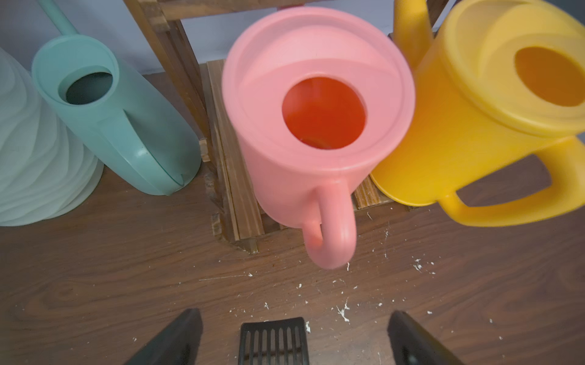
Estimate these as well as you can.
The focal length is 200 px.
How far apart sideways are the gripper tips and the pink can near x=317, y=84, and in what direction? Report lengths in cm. 1.3cm to the right
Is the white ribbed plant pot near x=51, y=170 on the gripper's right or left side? left
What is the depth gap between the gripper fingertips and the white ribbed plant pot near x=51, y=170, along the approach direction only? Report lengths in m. 0.210m
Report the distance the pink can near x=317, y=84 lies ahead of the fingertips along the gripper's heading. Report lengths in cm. 5.6cm
